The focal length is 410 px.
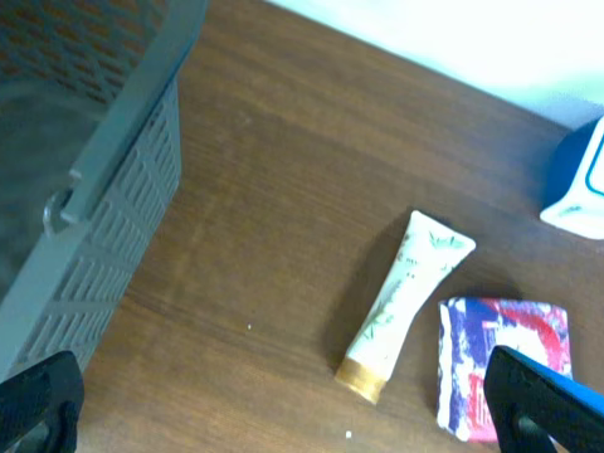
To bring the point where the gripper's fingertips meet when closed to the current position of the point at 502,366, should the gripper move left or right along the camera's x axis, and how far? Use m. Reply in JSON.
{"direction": "right", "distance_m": 0.048}

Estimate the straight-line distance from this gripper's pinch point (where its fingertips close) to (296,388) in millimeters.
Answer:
367

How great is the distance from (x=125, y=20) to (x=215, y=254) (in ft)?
0.80

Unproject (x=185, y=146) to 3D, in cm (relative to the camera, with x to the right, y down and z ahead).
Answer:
(-13.9, -9.5, 48.1)

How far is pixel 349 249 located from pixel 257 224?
0.11m

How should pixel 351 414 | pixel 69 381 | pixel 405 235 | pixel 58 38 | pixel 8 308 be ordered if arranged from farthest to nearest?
pixel 405 235 > pixel 351 414 > pixel 58 38 > pixel 8 308 > pixel 69 381

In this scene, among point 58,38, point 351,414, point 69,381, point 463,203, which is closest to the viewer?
point 69,381

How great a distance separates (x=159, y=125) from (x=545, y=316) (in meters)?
0.42

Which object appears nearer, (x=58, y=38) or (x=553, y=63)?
(x=58, y=38)

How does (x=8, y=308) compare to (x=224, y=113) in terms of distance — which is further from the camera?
(x=224, y=113)

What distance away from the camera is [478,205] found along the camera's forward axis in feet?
1.68

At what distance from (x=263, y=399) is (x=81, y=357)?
0.18m

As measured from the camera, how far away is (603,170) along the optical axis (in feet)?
1.51

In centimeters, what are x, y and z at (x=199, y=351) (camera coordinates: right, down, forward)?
(-10.9, 13.3, 43.0)

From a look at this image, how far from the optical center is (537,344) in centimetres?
41.5

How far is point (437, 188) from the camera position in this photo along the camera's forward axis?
0.51 m

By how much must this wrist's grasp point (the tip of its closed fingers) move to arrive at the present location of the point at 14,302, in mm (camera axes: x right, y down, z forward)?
(-128, 1, 87)

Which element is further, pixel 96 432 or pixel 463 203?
pixel 463 203

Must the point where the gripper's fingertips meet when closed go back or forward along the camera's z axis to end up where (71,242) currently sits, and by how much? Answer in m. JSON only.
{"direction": "forward", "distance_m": 0.100}

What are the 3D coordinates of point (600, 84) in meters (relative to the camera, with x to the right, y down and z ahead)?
(0.345, -0.164, 0.481)

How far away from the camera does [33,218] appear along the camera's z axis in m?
0.43

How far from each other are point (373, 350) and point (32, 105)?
1.542ft

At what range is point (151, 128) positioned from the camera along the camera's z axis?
10.70 inches

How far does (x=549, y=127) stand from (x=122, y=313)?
22.78 inches

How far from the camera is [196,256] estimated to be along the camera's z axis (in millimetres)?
453

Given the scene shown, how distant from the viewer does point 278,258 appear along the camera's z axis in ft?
1.52

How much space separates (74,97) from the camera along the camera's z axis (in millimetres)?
466
